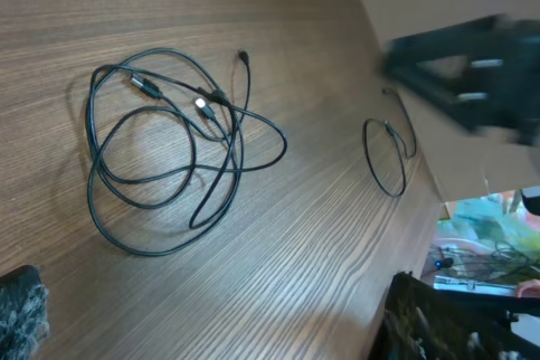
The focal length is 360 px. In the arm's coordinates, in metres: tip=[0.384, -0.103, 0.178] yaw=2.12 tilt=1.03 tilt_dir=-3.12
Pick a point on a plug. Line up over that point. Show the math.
Plug: at (145, 85)
Where the gripper would land: (19, 293)
Offset right in the image ≈ 0.074 m
Offset up in the image ≈ 0.190 m
Image right, in the arm's axes = (cos(yaw), sin(yaw)) = (cos(2.12), sin(2.12)) = (-0.522, 0.853)
Image up, in the arm's axes = (-sin(yaw), cos(yaw)) = (-0.853, -0.522)
Move = offset right × image right + offset up × image up = 0.074 × (-0.522, 0.853) + 0.190 × (-0.853, -0.522) = (-0.201, -0.036) m
New position = tip + move = (0.384, -0.103) + (-0.201, -0.036) = (0.183, -0.139) m
Length of the move = √((-0.201)² + (-0.036)²) = 0.204 m
Already lined up (within 0.02 m)? 0.204 ≥ 0.02, so no
